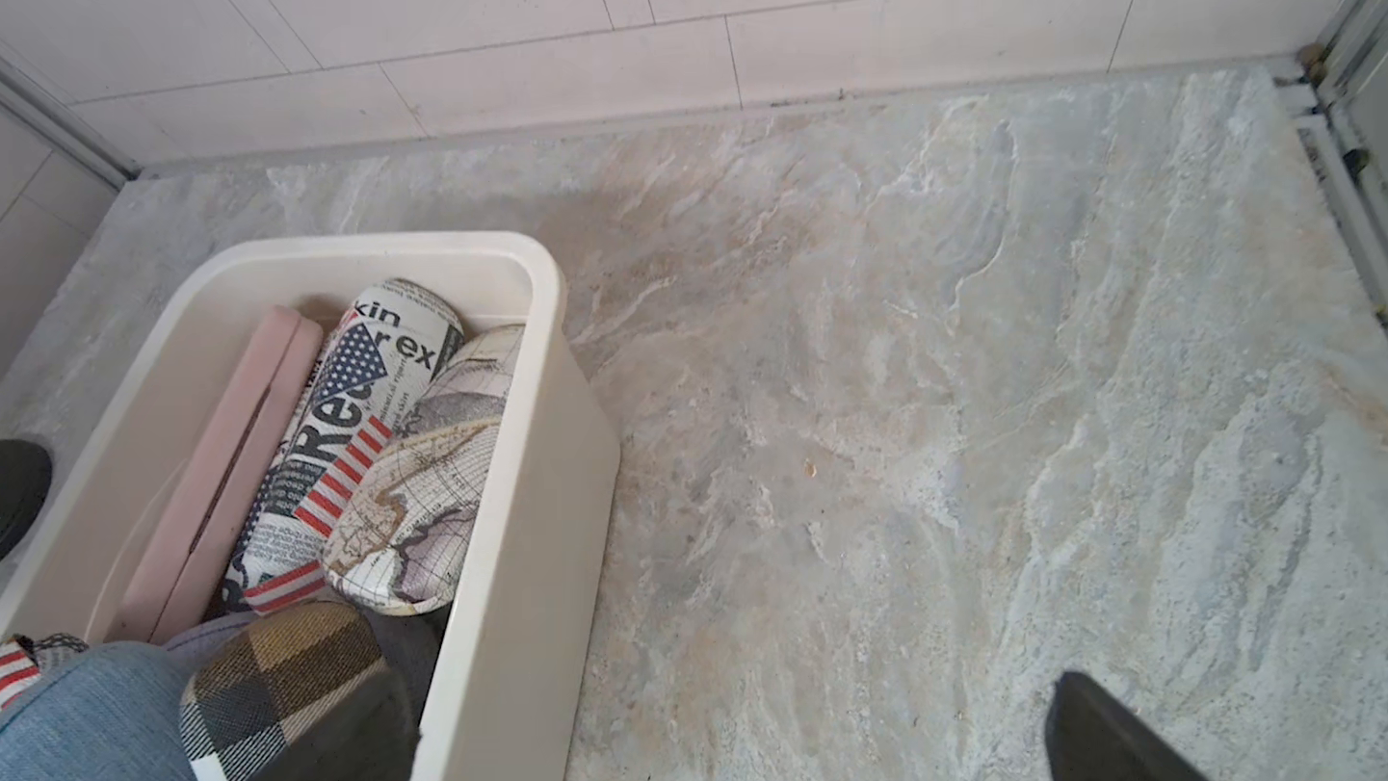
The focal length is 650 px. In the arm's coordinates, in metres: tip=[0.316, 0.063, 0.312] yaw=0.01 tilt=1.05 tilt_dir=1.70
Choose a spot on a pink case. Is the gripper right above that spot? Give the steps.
Pink case: at (203, 515)
Going straight down, the gripper lands at: (836, 758)
Gap right in the picture ~ -0.297 m
Gap up in the picture ~ 0.092 m
Picture right, in the arm's axes = (cos(yaw), sin(yaw)) = (cos(0.01), sin(0.01)) = (1.000, 0.010)
Picture up, in the arm's axes = (-sin(yaw), cos(yaw)) = (-0.010, 1.000)
Move = gap right * picture right + gap up * picture up = -0.297 * (1.000, 0.010) + 0.092 * (-0.010, 1.000) = (-0.298, 0.089) m
Goal = tip + move = (0.316, 0.063) + (-0.298, 0.089) = (0.018, 0.152) m
Length of the move = sqrt((-0.298)**2 + 0.089**2) = 0.311 m
Lined up (within 0.02 m)? 0.311 >= 0.02, so no
